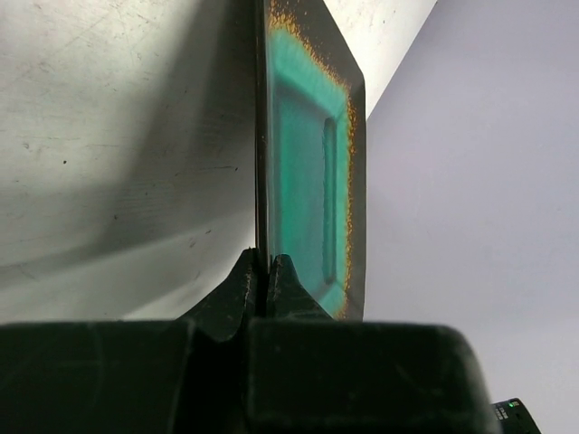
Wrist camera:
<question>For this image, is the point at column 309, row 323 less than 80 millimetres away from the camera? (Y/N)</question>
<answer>Y.</answer>
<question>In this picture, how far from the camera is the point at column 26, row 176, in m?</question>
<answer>0.097 metres.</answer>
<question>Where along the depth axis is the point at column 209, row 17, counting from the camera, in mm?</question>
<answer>122 millimetres.</answer>
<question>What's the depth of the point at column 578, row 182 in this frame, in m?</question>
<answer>0.478 metres.</answer>
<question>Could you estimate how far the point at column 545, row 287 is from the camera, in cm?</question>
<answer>51.5 centimetres.</answer>
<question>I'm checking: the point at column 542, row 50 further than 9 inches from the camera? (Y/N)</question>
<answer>Y.</answer>
